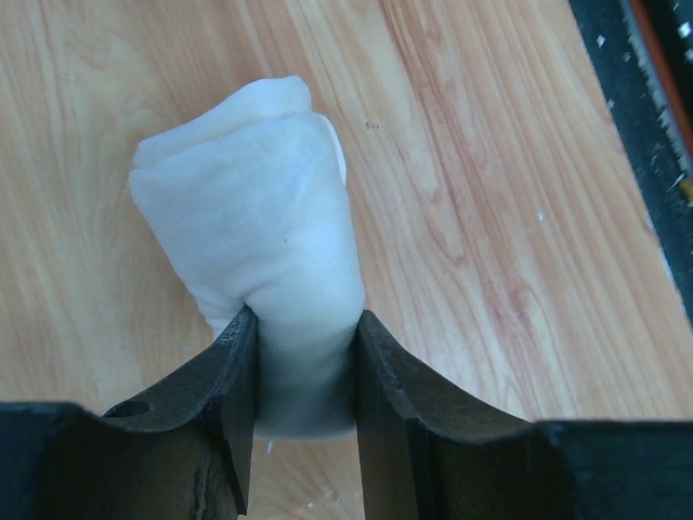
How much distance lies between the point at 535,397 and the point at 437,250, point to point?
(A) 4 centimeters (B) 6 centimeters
(B)
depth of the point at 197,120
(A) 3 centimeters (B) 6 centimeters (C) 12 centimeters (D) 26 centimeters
(C)
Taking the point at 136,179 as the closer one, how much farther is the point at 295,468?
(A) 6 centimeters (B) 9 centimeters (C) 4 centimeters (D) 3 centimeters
(C)
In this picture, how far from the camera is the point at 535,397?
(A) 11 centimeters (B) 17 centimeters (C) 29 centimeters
(B)
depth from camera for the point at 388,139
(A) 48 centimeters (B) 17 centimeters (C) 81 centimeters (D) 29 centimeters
(B)
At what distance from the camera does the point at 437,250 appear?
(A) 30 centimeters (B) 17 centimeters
(B)
